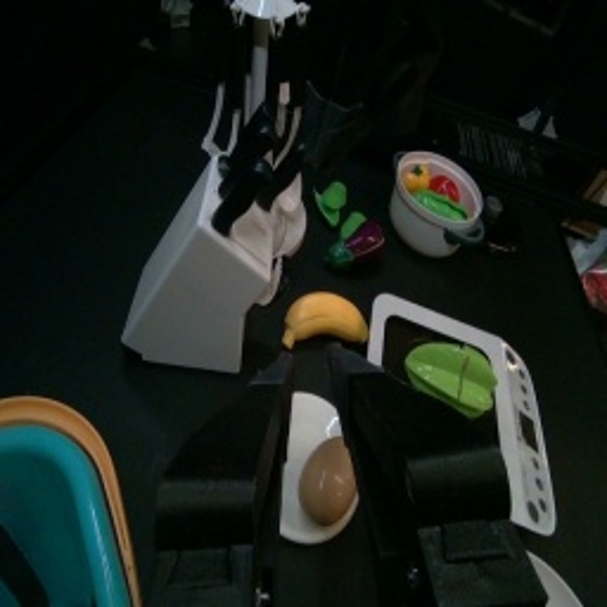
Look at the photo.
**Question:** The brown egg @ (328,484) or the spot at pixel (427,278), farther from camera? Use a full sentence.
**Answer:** Checking the brown egg @ (328,484) against the spot at pixel (427,278), the farther from the camera turns out to be the spot at pixel (427,278).

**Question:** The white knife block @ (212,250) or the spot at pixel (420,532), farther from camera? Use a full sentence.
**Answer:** Checking the white knife block @ (212,250) against the spot at pixel (420,532), the farther from the camera turns out to be the white knife block @ (212,250).

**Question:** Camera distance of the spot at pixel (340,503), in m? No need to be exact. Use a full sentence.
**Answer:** From where the picture was taken, the spot at pixel (340,503) is about 0.27 m away.

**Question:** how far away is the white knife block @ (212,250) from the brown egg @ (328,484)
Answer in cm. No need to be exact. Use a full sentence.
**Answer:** Taking depth into account, the brown egg @ (328,484) and the white knife block @ (212,250) are 15 cm apart.

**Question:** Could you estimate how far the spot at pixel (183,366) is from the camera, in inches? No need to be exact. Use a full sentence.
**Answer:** The spot at pixel (183,366) is at a depth of 13 in.

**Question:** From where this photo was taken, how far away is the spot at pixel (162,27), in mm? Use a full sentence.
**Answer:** The z-distance from the camera to the spot at pixel (162,27) is 647 mm.

